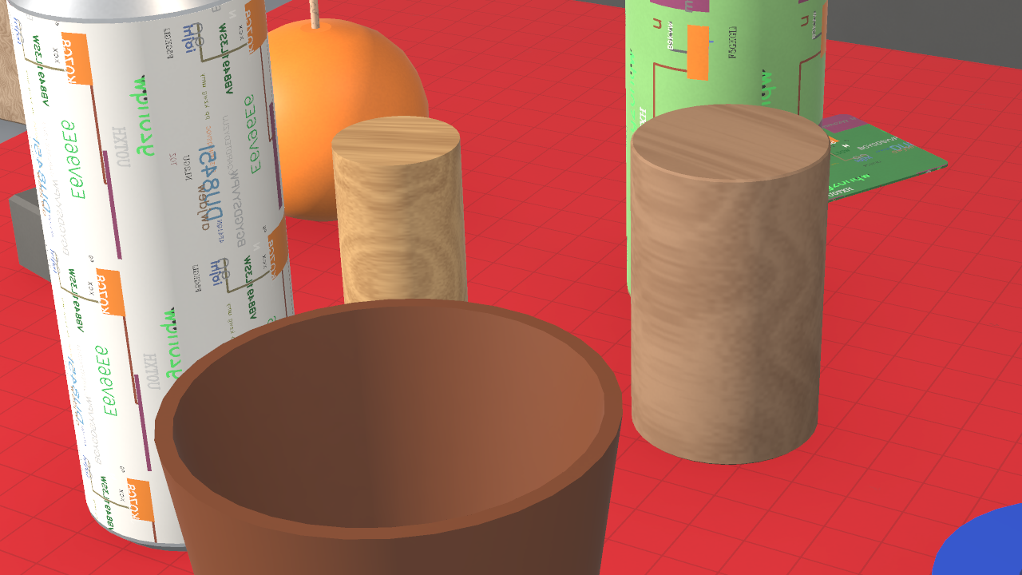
(1) Need to know how much deeper point (653, 189) is than point (207, 5). Answer in centimetres.
Solution: ~5.8 centimeters
(2) Measure the cylinder at (727, 280) to point (653, 189), straight line. Answer in centimetres.
Solution: ~2.7 centimeters
(3) Which one is closer to the lens, point (245, 414) or the cylinder at (727, 280), in this image?
Solution: Point (245, 414)
(4) checking depth order, point (366, 41) or point (347, 173) nearer the camera?
Solution: Point (347, 173)
(5) Camera distance of point (108, 293) (centimetres)?
Solution: ~40.5 centimeters
